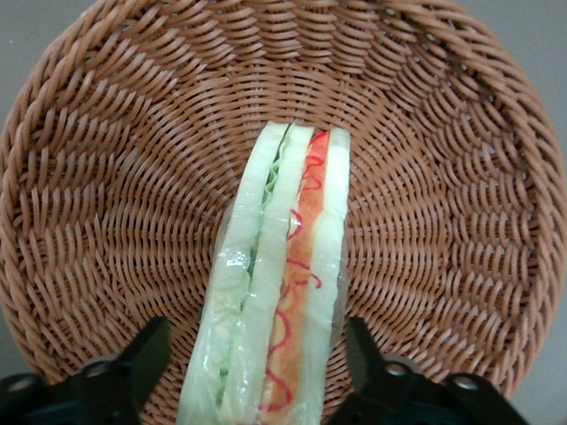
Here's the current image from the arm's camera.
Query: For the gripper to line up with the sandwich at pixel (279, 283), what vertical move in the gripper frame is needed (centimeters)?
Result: up: 3.1 cm
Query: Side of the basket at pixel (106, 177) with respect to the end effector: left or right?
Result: left
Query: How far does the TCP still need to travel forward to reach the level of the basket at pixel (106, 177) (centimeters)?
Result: 5.8 cm
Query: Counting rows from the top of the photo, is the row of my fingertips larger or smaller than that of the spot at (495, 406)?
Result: smaller
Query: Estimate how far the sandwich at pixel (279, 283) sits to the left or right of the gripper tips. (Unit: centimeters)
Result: right: 1.0 cm
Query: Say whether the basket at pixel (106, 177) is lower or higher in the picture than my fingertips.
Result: higher
